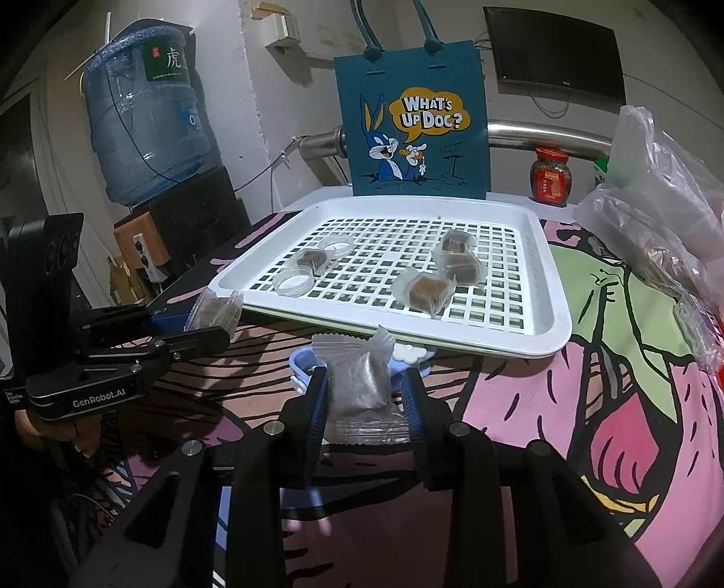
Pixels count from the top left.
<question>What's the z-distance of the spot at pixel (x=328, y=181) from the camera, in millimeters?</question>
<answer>742</answer>
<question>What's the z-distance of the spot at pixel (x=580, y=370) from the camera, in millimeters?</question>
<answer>151</answer>
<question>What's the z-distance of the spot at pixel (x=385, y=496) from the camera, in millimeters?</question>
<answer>119</answer>
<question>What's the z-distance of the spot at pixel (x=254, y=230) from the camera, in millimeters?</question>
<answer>475</answer>
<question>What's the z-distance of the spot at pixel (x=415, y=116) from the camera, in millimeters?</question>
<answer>405</answer>
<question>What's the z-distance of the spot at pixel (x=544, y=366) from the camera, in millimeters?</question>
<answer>162</answer>
